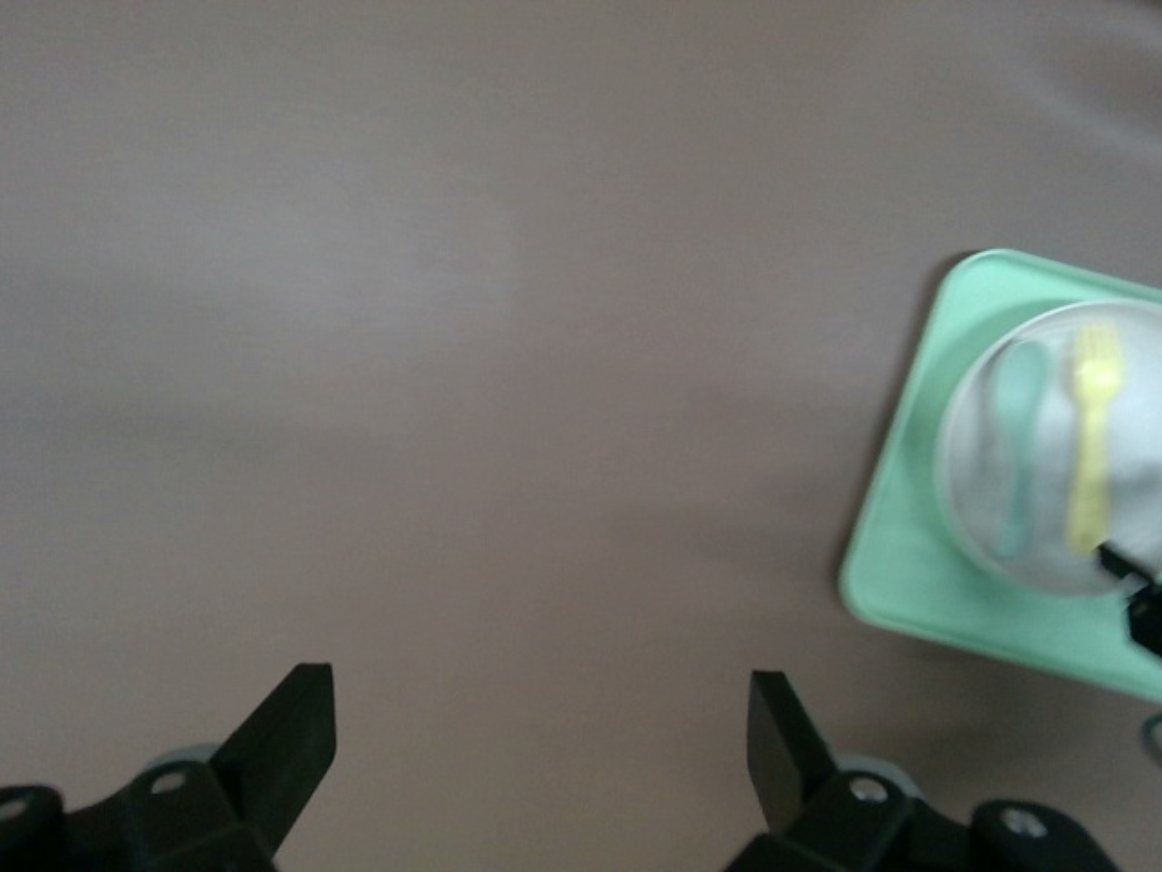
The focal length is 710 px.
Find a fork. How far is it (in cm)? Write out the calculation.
Position in the image: (1099, 367)
Edges: (1091, 553), (1100, 322)
Size in pixels = sqrt((1100 - 1091)^2 + (553 - 322)^2) = 231 px
Actual size: about 15.5 cm
Distance = focal length * actual size / size in pixels = 710 * 15.5 / 231 = 47.6 cm
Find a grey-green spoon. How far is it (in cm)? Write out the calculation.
Position in the image: (1023, 371)
Edges: (999, 556), (1024, 341)
Size in pixels = sqrt((1024 - 999)^2 + (556 - 341)^2) = 216 px
Actual size: about 14.7 cm
Distance = focal length * actual size / size in pixels = 710 * 14.7 / 216 = 48.3 cm
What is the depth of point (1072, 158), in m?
0.459
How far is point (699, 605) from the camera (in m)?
0.508
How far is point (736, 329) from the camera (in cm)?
48.1
